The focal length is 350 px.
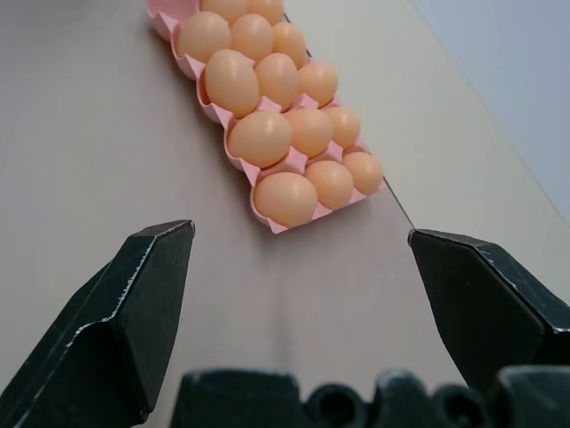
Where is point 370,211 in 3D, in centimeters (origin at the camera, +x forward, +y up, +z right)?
(33.3, 0.1, 8.5)

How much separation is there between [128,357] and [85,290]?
0.047ft

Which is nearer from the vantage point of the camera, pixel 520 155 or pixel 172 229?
pixel 172 229

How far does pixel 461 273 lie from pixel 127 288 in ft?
0.225

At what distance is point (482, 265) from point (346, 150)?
25.5cm

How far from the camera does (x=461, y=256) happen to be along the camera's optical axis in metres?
0.077

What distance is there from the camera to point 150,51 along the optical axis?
0.294 meters

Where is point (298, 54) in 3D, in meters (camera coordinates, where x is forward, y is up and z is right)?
(0.325, 0.147, 0.016)

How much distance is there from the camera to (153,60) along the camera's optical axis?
29.0 centimetres

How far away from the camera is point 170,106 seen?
278 millimetres

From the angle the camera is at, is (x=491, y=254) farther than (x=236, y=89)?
No

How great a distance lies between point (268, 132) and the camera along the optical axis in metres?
0.249

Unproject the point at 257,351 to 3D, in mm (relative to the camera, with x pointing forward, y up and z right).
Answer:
(218, -86, -15)

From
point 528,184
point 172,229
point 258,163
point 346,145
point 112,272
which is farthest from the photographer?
point 528,184

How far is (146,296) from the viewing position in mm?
67

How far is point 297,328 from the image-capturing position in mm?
238

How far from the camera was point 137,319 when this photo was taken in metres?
0.063

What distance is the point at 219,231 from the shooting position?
246 millimetres

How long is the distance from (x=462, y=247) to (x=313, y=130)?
0.212 meters

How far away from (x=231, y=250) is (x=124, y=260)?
0.177m

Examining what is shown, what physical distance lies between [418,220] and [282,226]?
18.0 centimetres

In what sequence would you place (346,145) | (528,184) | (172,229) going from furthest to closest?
(528,184) → (346,145) → (172,229)

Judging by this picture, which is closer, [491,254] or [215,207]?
[491,254]
